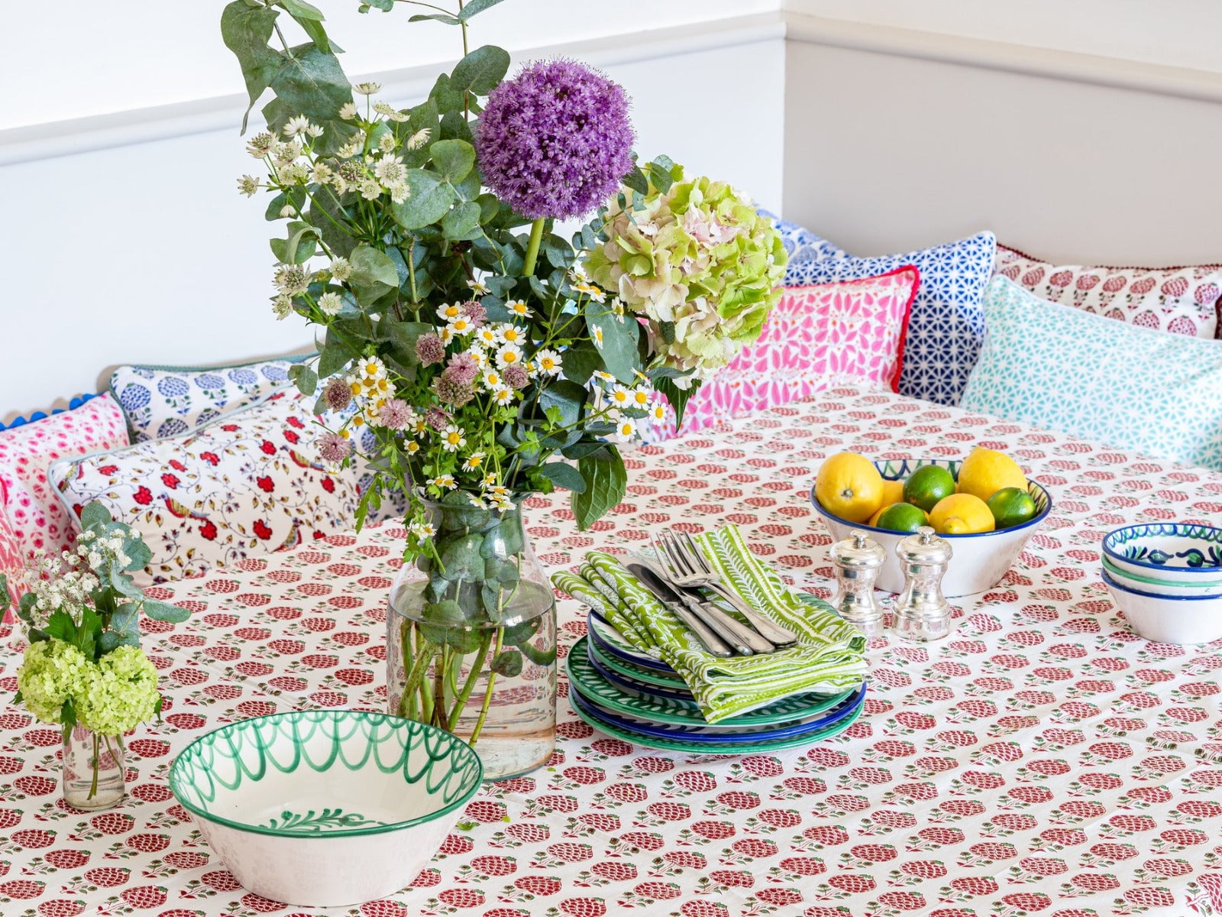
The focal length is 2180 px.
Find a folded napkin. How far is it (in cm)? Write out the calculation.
Position in the image: (728, 675)
Edges: (553, 578), (865, 670)
Size in pixels = sqrt((865 - 553)^2 + (670 - 578)^2) = 325 px
Actual size: about 26.7 cm
Depth = focal length * actual size / size in pixels = 2180 * 26.7 / 325 = 179.1 cm
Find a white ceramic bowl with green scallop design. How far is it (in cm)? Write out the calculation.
Position in the image: (327, 801)
Edges: (182, 804), (473, 794)
Size in pixels = sqrt((473 - 182)^2 + (804 - 794)^2) = 291 px
Actual size: about 21.5 cm
Depth = focal length * actual size / size in pixels = 2180 * 21.5 / 291 = 161.1 cm
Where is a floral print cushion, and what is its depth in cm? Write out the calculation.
Position in the image: (219, 488)
Edges: (65, 503), (353, 476)
Size in pixels = sqrt((353 - 65)^2 + (503 - 476)^2) = 289 px
Actual size: about 34.4 cm
Depth = focal length * actual size / size in pixels = 2180 * 34.4 / 289 = 259.5 cm
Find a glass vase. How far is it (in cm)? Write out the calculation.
Position in the image: (476, 639)
Edges: (455, 492), (499, 778)
Size in pixels = sqrt((499 - 455)^2 + (778 - 492)^2) = 289 px
Actual size: about 22.0 cm
Depth = focal length * actual size / size in pixels = 2180 * 22.0 / 289 = 166.0 cm
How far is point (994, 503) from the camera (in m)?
2.03
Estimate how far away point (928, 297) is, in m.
3.28
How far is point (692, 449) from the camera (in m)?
2.42
